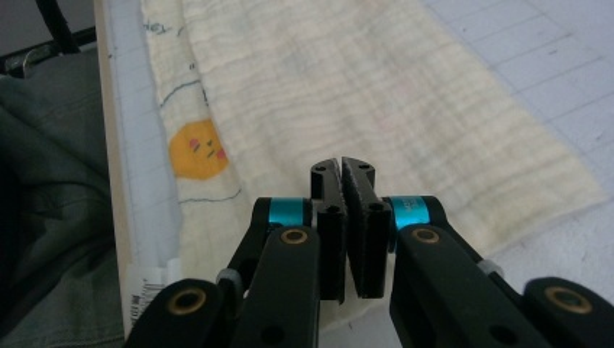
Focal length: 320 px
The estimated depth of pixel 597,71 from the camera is 15.0 cm.
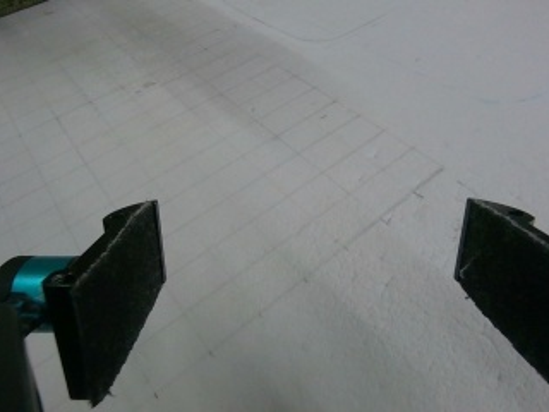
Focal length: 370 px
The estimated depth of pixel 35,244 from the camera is 18.0 cm.
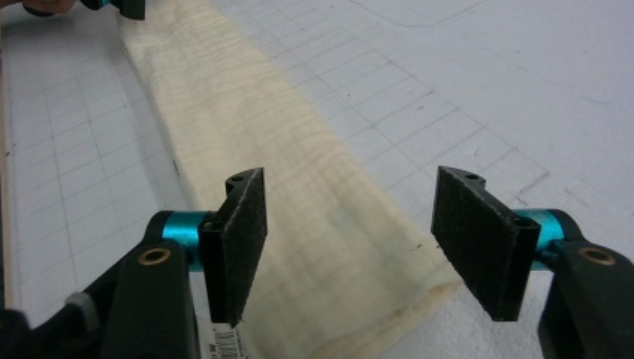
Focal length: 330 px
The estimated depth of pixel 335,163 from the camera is 16.5 cm.
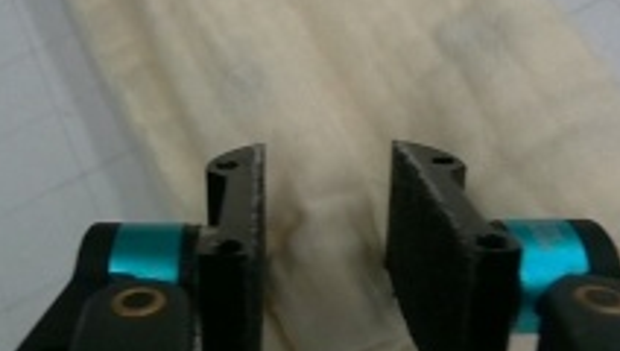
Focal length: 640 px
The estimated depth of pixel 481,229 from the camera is 7.5 cm.
